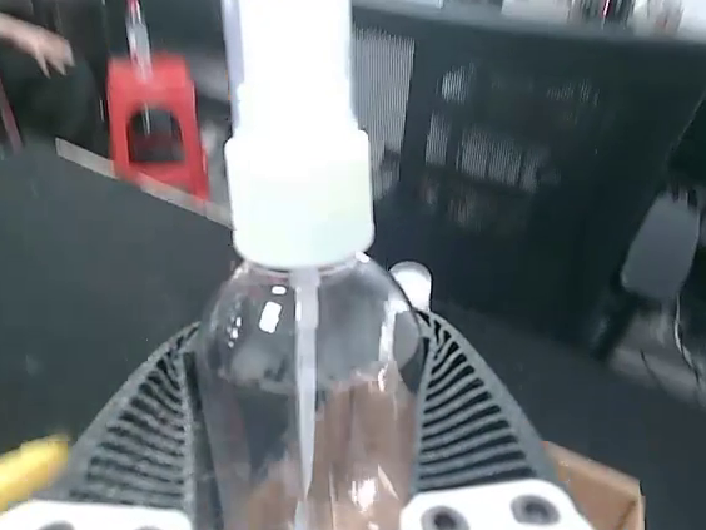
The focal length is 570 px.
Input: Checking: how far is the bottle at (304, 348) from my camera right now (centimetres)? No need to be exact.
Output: The bottle at (304, 348) sits about 10 centimetres away.
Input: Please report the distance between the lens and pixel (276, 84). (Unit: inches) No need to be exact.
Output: That's 3 inches.
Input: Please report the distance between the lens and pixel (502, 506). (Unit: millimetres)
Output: 78 millimetres or so.
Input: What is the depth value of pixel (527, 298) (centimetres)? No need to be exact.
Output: The camera is 69 centimetres from pixel (527, 298).
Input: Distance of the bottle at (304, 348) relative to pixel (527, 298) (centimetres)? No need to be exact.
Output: They're about 63 centimetres apart.
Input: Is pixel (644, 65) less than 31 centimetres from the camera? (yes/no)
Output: No.
